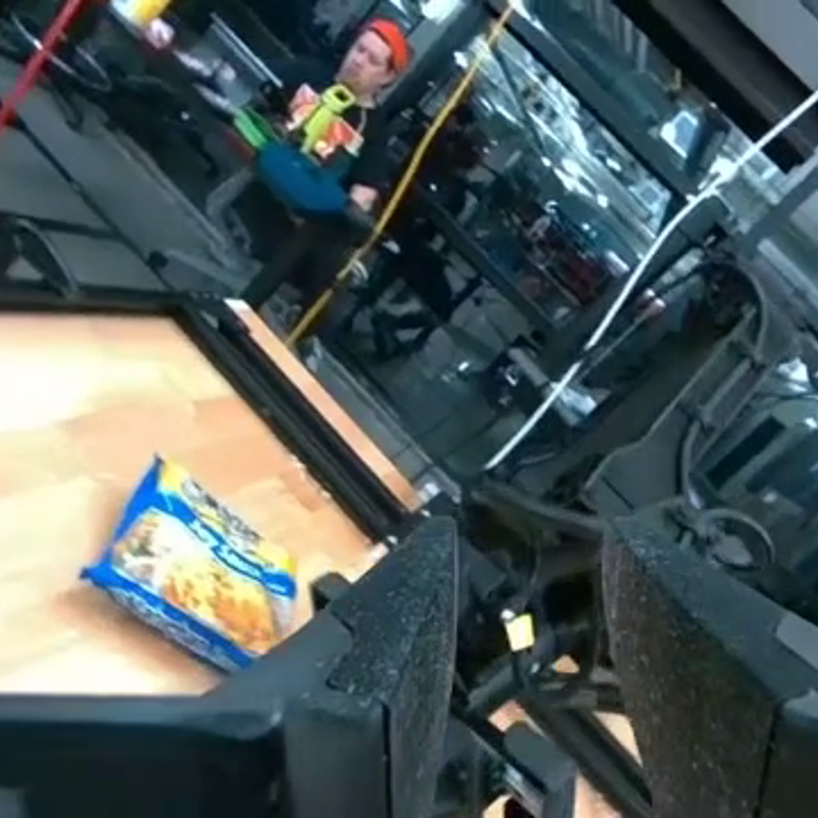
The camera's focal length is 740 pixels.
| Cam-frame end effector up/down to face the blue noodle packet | Down |
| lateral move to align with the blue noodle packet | Left 6.8in |
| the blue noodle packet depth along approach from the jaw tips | 11.0in |
